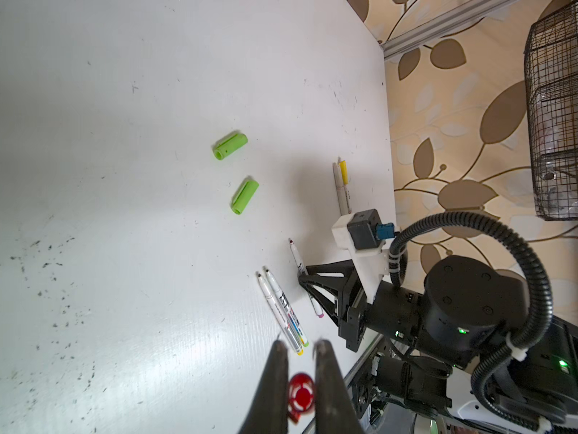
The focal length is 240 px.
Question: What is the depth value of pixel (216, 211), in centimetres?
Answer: 24.5 centimetres.

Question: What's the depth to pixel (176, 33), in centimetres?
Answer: 22.4 centimetres.

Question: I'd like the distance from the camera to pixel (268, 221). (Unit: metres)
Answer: 0.298 metres.

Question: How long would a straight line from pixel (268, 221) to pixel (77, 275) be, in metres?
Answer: 0.176 metres.

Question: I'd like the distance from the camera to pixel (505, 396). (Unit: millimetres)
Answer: 203 millimetres.

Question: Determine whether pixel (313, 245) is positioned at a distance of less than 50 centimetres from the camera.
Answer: Yes.

